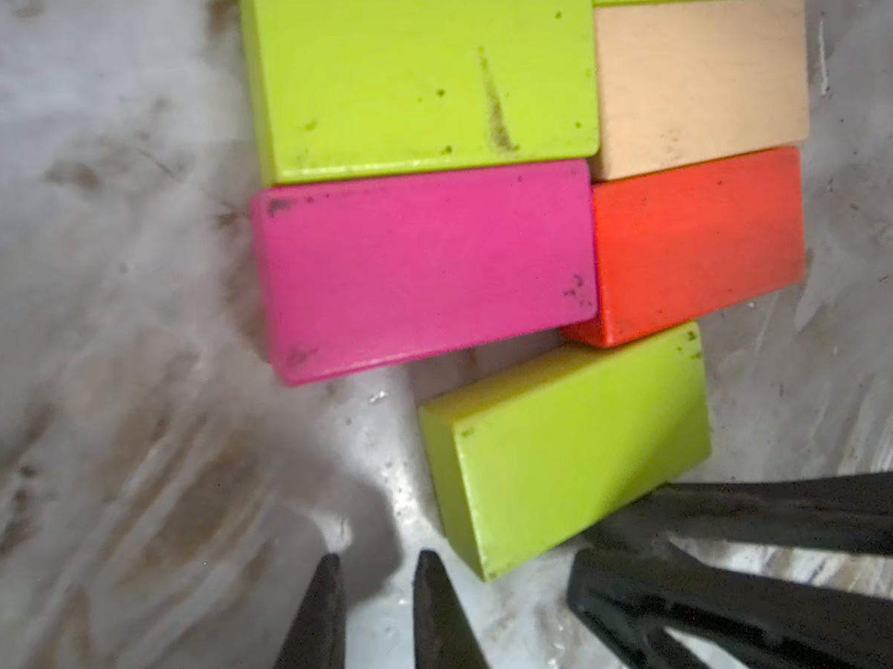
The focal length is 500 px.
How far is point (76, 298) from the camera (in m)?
0.078
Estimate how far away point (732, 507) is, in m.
0.099
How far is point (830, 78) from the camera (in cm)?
13.6
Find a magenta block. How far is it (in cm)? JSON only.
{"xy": [425, 271], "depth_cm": 8.1}
